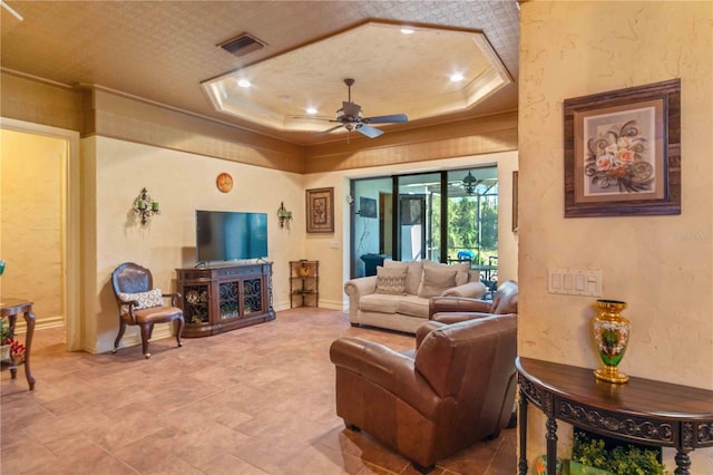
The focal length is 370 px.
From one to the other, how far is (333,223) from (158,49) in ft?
13.0

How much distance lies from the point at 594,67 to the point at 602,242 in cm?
76

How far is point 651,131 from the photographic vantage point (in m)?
1.49

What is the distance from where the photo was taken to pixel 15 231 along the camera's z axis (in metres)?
5.18

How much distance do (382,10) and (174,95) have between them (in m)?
3.02

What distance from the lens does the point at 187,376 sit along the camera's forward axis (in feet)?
11.8

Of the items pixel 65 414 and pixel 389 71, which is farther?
pixel 389 71

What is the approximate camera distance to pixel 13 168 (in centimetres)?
516

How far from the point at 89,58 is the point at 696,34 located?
457 cm

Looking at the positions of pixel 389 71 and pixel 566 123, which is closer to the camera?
pixel 566 123

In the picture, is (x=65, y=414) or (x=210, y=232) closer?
(x=65, y=414)

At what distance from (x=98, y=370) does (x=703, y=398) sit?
4618 mm

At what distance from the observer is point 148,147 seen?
481 centimetres

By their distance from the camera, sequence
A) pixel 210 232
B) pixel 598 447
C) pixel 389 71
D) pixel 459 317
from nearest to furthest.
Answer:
pixel 598 447 < pixel 459 317 < pixel 389 71 < pixel 210 232

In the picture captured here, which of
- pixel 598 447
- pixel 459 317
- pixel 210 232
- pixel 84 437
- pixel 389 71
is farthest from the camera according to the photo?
pixel 210 232

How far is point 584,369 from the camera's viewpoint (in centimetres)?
160

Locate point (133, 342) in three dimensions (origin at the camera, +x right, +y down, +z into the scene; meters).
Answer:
(-2.78, 1.31, 4.63)

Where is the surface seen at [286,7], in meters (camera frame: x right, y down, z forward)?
(-0.52, -1.71, 2.76)

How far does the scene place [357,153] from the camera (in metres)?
6.61

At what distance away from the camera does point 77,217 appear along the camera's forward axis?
4.40 metres

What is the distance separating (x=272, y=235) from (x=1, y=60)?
3.91 metres

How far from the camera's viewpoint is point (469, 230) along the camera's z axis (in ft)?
19.4

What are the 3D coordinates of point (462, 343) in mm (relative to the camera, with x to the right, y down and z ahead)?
(556, 556, 1941)
